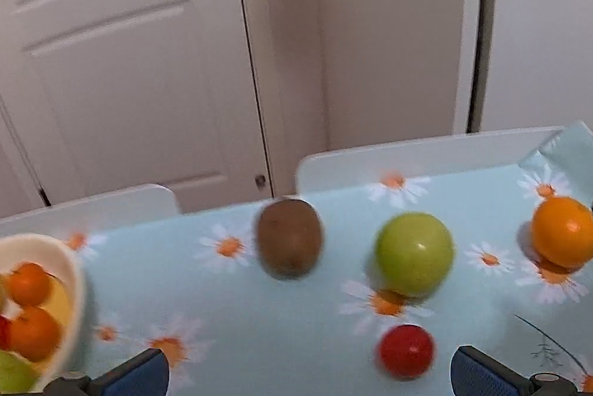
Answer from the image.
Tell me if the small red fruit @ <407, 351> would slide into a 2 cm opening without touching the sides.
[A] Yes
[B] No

B

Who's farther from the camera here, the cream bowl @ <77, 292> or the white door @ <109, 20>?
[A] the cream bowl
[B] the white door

B

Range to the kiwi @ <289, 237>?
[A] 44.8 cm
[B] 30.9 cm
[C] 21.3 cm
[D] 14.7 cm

B

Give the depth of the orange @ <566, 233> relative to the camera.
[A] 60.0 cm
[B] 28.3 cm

B

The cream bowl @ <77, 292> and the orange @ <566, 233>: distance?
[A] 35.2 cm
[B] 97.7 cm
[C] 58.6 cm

A

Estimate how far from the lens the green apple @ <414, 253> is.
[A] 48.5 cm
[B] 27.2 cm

B

